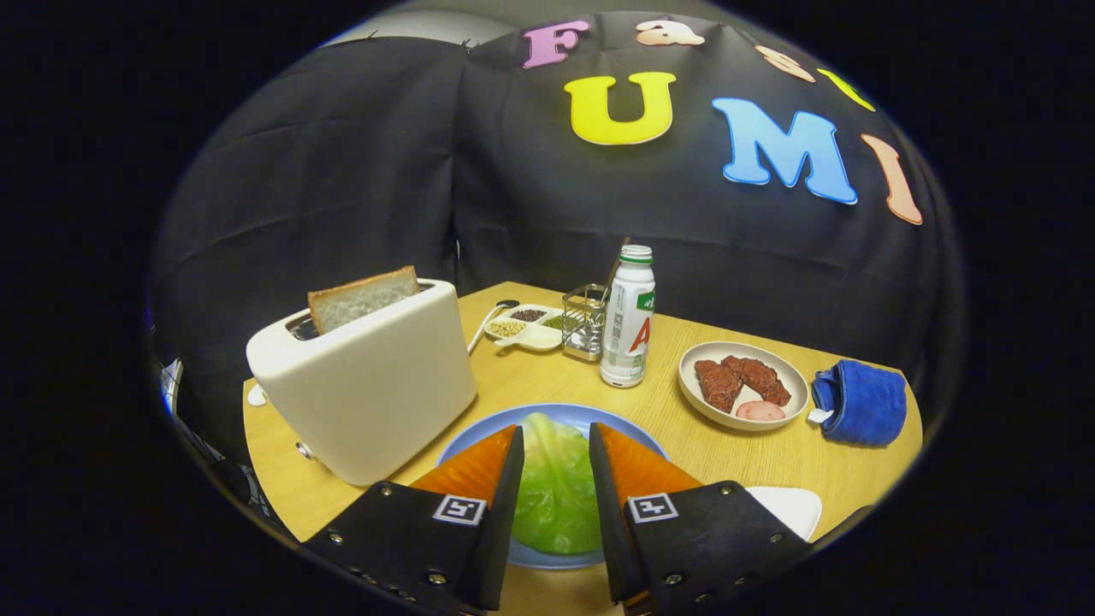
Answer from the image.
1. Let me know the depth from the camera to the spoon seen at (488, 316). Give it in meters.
0.532 m
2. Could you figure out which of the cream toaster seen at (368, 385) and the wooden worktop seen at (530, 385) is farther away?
the wooden worktop
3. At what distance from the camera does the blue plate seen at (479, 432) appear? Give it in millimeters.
243 mm
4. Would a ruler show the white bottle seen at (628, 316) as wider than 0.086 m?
no
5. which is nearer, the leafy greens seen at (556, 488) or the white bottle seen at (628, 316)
the leafy greens
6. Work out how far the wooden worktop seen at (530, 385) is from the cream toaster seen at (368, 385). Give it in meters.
0.226 m
